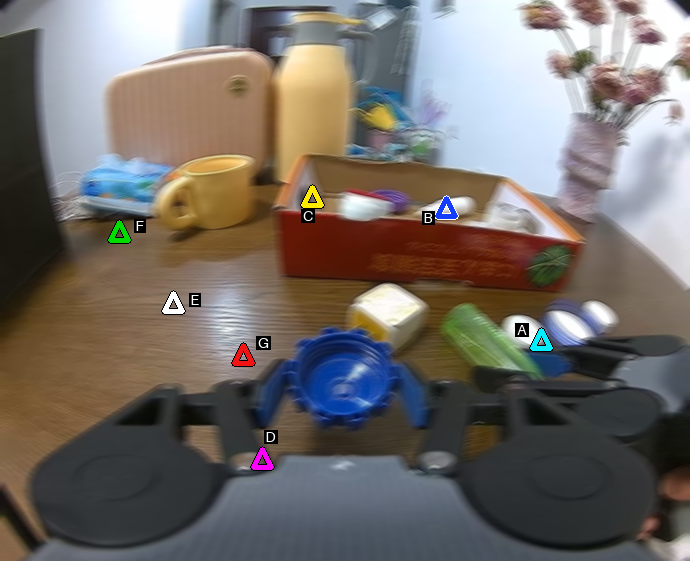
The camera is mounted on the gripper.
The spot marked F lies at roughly 372 millimeters from the camera.
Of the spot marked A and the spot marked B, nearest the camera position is the spot marked A.
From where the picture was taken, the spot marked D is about 61 millimeters away.
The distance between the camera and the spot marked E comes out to 266 millimeters.
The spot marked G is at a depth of 226 millimeters.
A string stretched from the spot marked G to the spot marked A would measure 250 millimeters.
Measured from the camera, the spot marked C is 420 millimeters away.
